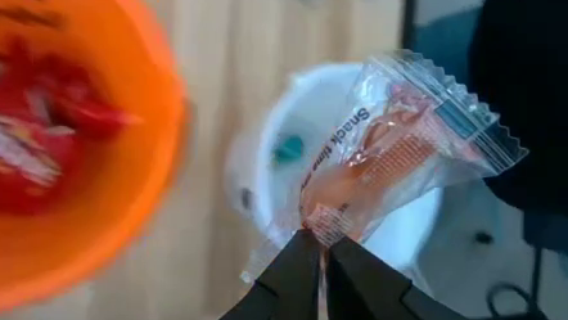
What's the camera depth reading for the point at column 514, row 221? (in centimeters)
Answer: 178.5 centimetres
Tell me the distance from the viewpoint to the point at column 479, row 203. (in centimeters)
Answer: 167.4 centimetres
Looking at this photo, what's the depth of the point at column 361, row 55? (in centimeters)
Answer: 41.9 centimetres
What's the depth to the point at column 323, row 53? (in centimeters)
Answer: 39.8 centimetres
